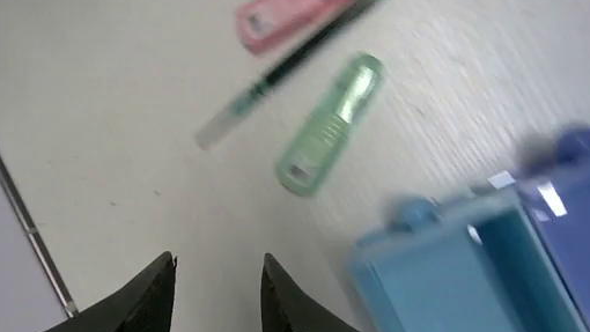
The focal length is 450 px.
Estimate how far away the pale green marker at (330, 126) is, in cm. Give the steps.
Real span ~ 8.6 cm
Edge pixels: (288, 189), (375, 59)
Span in pixels = sqrt((375 - 288)**2 + (189 - 59)**2) = 156 px
Depth = focal length * real span / span in pixels = 450 * 8.6 / 156 = 24.8 cm
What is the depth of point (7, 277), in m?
0.349
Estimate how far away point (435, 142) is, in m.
0.249
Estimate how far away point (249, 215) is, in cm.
28.7
